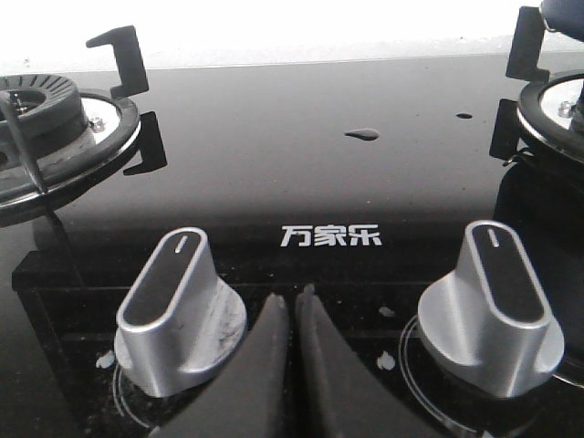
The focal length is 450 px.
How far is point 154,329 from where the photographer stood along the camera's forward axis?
0.12 meters

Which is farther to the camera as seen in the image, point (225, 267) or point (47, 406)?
point (225, 267)

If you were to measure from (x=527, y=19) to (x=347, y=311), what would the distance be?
0.26 metres

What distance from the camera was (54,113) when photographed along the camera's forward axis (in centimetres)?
27.5

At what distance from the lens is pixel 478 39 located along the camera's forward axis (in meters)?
0.51

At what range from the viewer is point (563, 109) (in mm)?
290

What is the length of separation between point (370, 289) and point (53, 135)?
0.21 m

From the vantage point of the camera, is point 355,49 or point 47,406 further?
point 355,49

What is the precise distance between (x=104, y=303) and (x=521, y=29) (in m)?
0.31

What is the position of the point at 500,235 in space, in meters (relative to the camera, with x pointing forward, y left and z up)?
(0.138, -0.063, -0.011)

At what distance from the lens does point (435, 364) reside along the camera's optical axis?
14.6 cm

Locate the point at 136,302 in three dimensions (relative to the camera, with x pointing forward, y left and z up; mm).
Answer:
(123, 43, -28)

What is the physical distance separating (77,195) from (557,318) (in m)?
0.24

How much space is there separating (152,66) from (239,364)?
48.1cm

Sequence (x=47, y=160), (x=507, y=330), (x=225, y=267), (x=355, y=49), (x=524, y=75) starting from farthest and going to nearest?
(x=355, y=49) → (x=524, y=75) → (x=47, y=160) → (x=225, y=267) → (x=507, y=330)

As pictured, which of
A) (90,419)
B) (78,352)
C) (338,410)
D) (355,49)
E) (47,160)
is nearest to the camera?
(338,410)

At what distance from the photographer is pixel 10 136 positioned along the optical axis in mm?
253

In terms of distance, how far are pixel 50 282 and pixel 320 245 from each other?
0.12 m

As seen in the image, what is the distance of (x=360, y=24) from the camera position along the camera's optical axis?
51.7cm

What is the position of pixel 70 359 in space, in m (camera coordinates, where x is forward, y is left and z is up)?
(0.158, 0.077, -0.056)

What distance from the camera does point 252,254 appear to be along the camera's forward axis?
200mm

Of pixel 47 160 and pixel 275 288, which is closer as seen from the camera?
pixel 275 288

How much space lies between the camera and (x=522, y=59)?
0.33 meters
